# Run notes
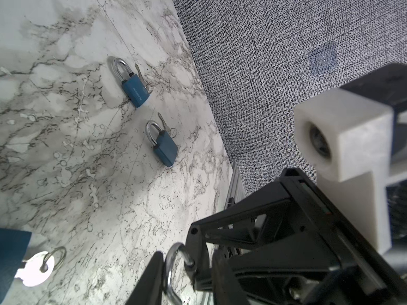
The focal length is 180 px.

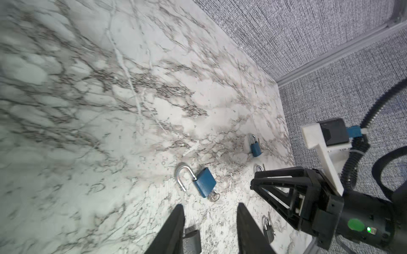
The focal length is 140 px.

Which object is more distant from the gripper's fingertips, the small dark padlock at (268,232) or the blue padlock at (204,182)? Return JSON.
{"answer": "small dark padlock"}

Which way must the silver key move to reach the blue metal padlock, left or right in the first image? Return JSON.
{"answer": "right"}

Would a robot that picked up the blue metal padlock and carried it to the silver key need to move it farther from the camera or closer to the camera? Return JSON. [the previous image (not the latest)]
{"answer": "closer"}

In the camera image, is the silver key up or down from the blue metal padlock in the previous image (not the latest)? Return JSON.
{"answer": "down"}

